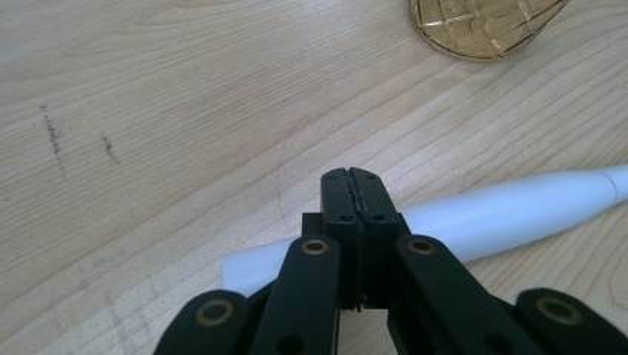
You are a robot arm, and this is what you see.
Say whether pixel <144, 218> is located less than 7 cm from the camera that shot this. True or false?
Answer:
false
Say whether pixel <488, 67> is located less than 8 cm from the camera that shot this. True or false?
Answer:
false
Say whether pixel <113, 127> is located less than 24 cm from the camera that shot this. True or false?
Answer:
true
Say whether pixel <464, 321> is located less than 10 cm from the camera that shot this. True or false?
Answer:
true
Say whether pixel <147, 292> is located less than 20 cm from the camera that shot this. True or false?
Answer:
true
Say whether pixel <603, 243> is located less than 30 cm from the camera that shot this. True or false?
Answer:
true
